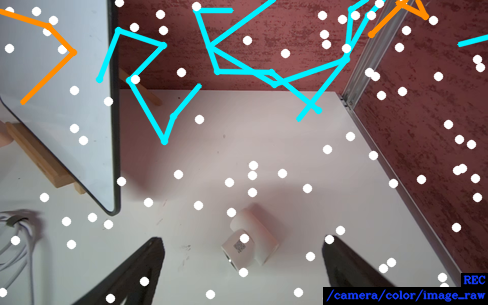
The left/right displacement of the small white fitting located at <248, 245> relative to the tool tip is 0.8cm right.
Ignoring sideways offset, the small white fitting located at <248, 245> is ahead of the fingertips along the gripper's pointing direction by 7.3cm.
